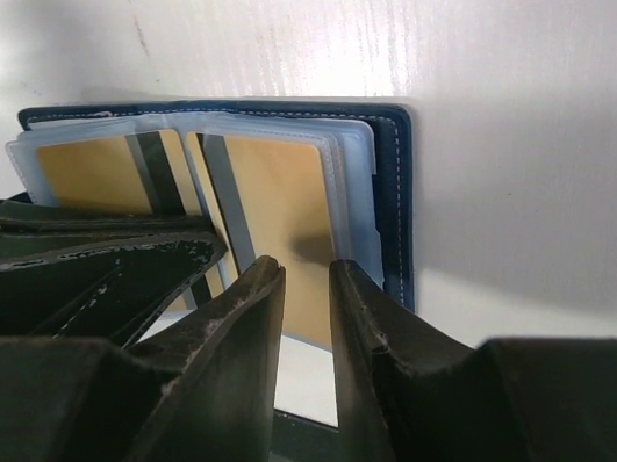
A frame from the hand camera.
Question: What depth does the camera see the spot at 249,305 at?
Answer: About 9.7 cm.

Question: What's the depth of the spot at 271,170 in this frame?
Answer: About 14.2 cm.

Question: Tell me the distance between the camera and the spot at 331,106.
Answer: About 13.4 cm.

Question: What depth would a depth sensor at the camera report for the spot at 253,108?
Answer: About 14.6 cm.

